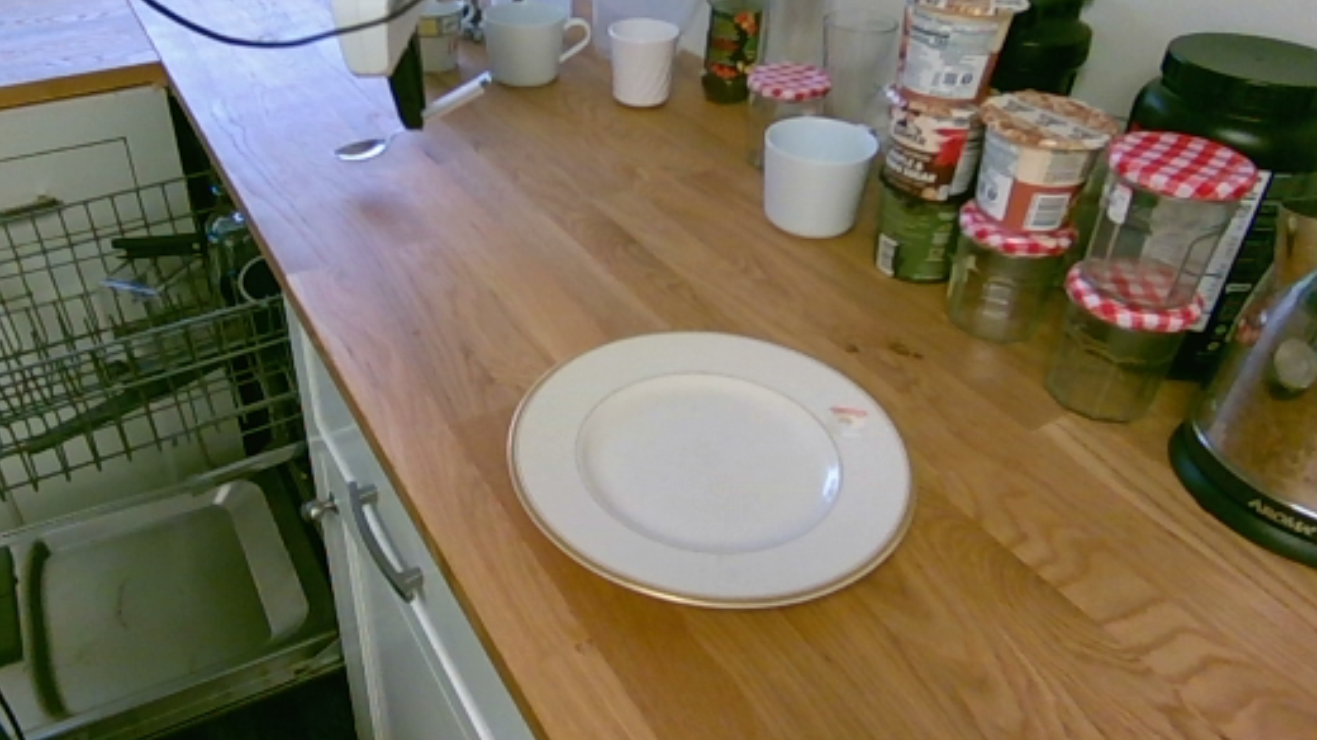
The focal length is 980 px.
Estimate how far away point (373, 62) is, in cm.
81.2
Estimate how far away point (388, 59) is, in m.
0.82
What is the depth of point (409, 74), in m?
0.91
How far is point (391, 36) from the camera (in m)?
0.83
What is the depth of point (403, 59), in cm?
89.4
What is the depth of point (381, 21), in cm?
79.3
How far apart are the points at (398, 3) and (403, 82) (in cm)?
8.5
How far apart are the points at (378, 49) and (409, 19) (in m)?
0.09
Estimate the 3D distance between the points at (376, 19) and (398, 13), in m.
0.06
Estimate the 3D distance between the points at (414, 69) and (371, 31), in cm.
12.4
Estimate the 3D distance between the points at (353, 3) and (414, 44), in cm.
13.4
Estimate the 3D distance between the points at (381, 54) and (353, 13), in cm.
3.8
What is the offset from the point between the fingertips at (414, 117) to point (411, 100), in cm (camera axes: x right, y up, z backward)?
0.2, 1.2, 3.0
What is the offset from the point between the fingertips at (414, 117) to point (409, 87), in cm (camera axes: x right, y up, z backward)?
0.1, 2.1, 4.1
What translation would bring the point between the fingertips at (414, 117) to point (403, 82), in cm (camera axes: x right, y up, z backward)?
-0.3, 2.5, 4.5
